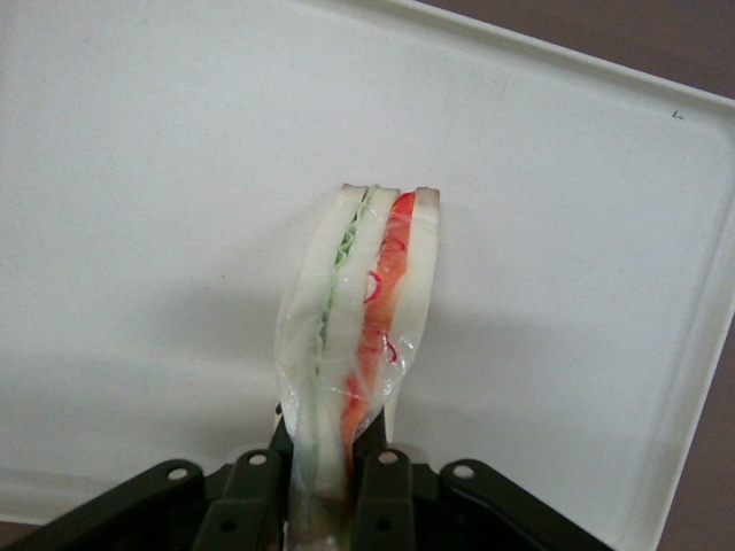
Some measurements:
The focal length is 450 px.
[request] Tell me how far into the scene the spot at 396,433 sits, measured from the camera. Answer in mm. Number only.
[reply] 229
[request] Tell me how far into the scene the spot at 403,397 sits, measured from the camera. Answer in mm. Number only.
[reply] 226
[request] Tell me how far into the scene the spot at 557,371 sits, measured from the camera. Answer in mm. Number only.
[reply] 234
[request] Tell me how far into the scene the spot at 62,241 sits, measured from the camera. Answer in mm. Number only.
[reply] 197
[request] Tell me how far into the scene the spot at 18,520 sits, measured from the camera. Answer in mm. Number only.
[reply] 212
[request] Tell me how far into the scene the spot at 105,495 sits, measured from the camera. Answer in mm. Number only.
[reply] 99
